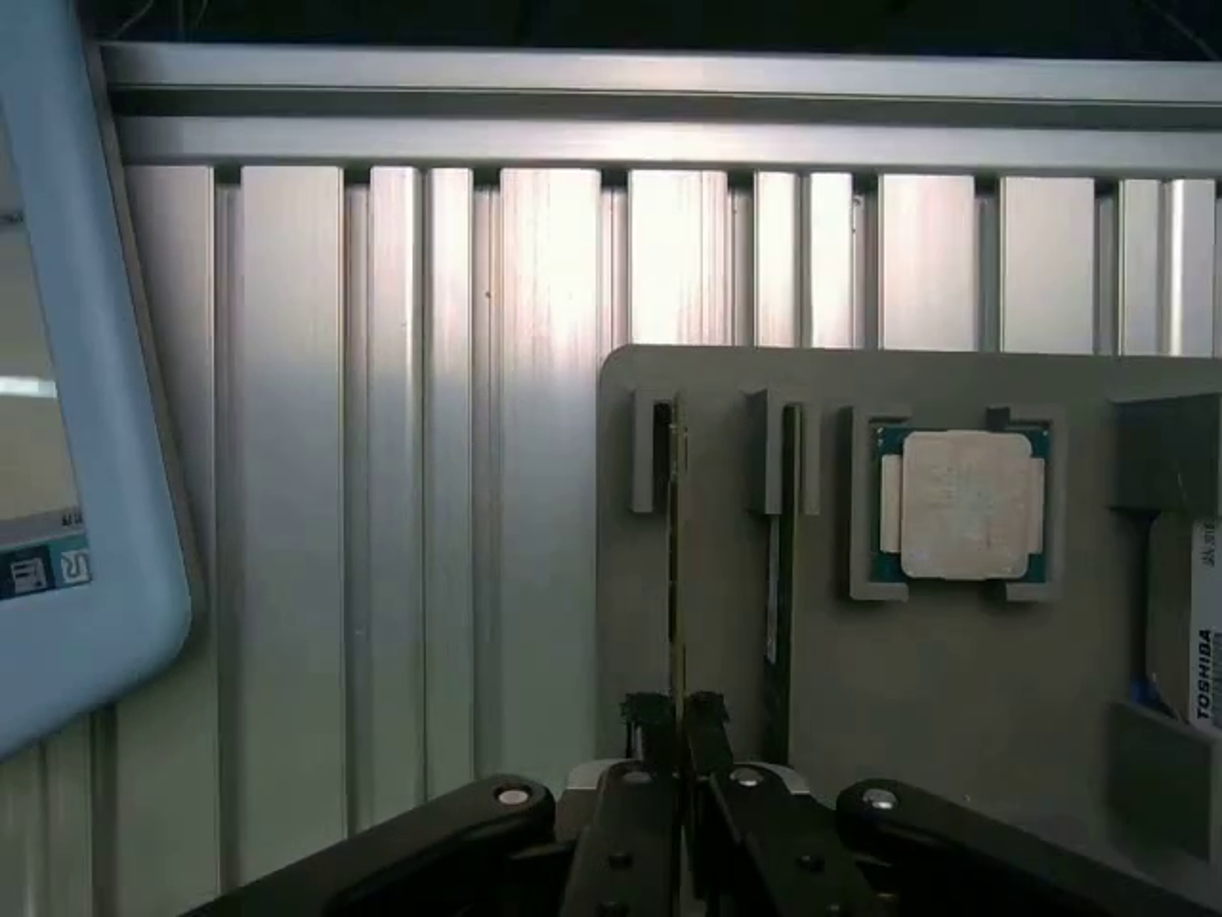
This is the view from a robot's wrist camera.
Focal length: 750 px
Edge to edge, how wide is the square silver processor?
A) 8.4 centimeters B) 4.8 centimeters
B
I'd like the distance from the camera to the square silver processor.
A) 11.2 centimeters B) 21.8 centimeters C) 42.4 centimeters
B
